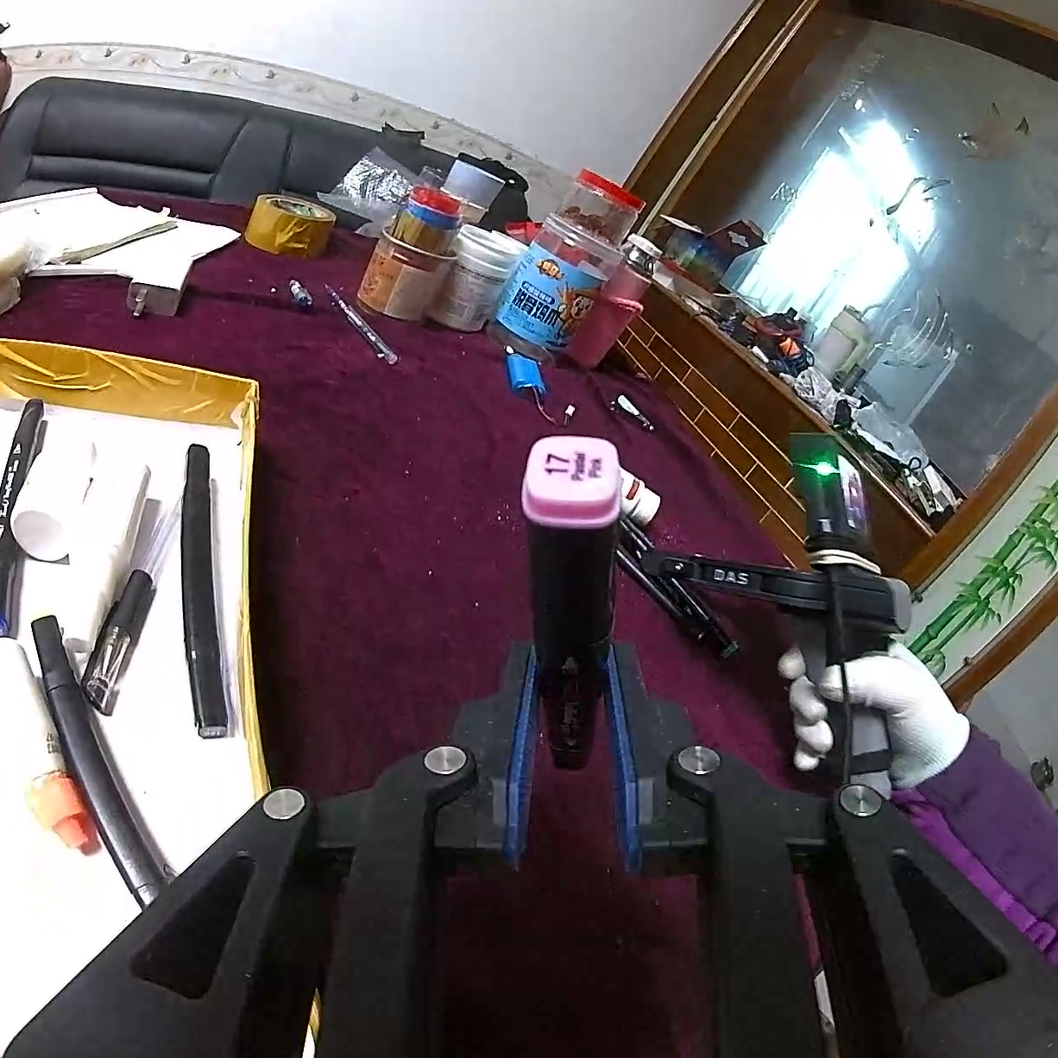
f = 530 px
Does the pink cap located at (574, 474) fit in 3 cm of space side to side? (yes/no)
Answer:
Yes.
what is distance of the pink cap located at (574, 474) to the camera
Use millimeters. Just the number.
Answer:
79
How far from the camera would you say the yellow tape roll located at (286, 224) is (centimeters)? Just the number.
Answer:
47
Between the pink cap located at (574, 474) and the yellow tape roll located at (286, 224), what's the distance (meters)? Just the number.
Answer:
0.61
